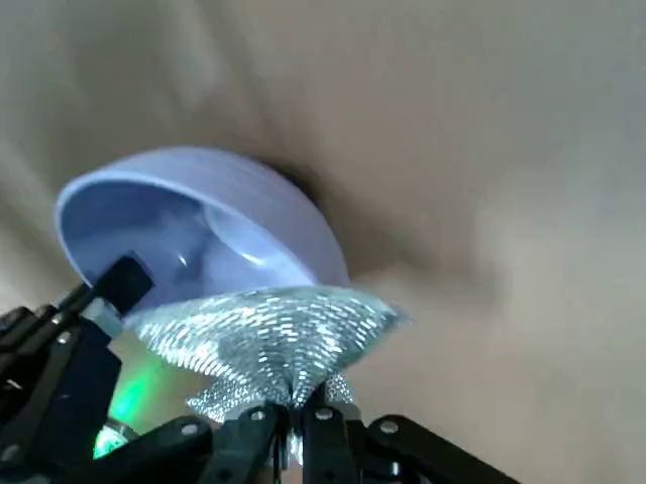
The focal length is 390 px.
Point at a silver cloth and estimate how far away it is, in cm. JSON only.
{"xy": [267, 343], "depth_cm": 12.0}
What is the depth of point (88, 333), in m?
0.171
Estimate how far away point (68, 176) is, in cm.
24.1
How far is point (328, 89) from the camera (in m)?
0.145
